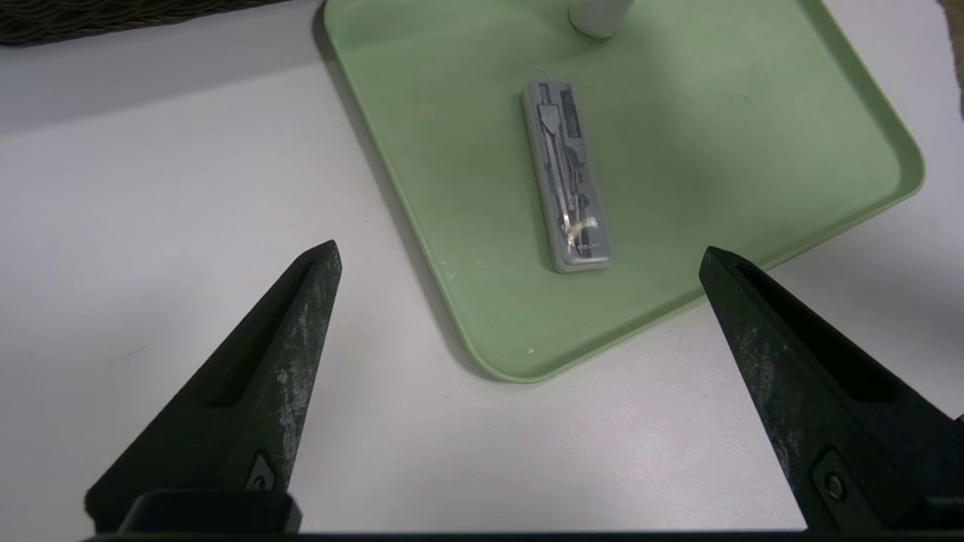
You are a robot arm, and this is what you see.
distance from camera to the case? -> 287 millimetres
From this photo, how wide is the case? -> 35 millimetres
